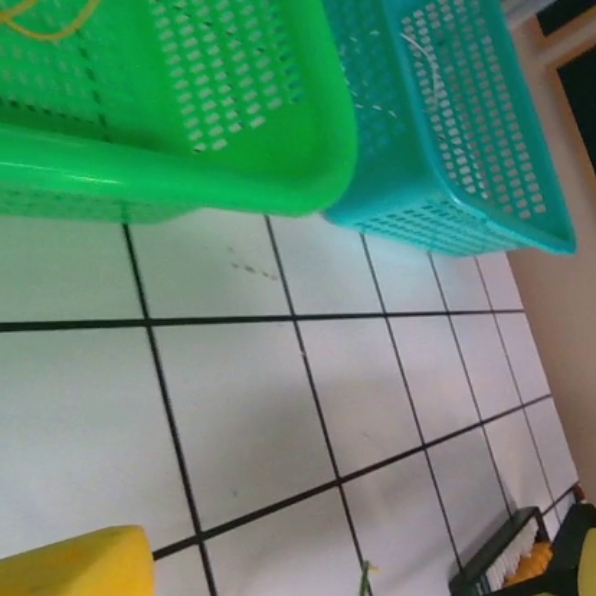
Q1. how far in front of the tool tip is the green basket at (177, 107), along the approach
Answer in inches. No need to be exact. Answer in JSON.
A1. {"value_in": 10}

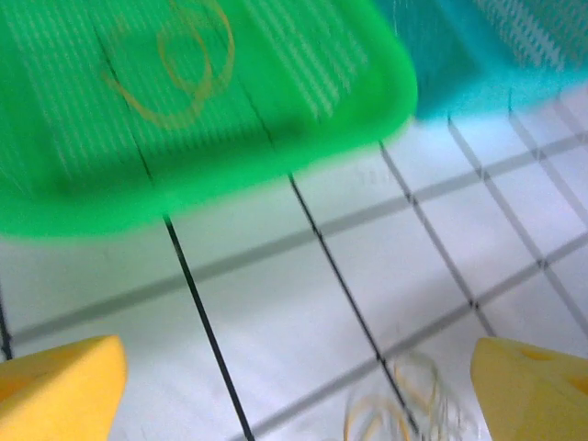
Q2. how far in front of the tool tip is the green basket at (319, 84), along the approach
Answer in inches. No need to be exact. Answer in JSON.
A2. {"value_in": 9}

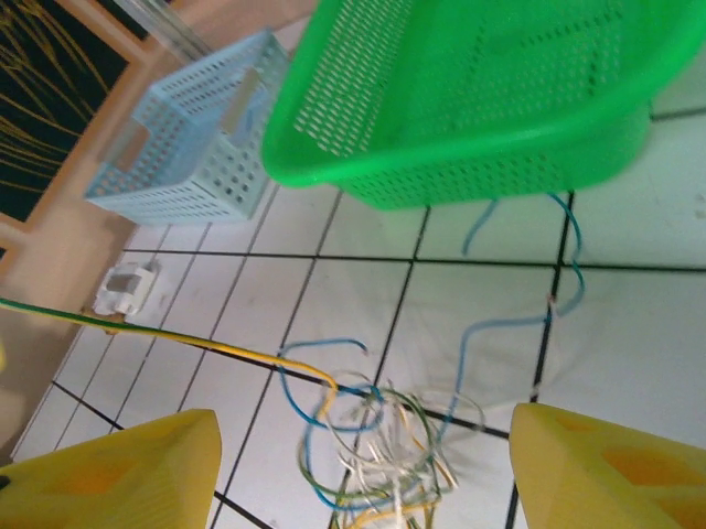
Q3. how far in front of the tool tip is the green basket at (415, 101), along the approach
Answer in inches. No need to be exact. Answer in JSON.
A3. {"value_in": 14}

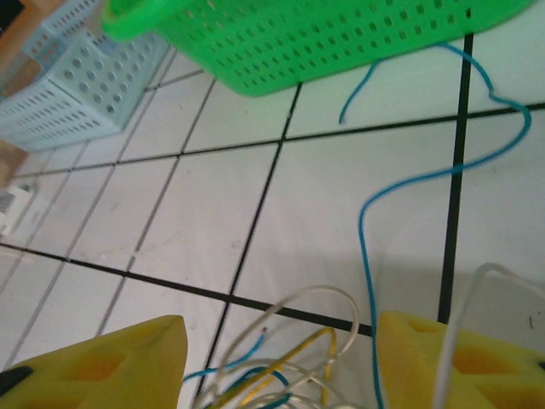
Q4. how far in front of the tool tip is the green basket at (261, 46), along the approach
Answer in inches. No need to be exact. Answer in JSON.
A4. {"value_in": 5}

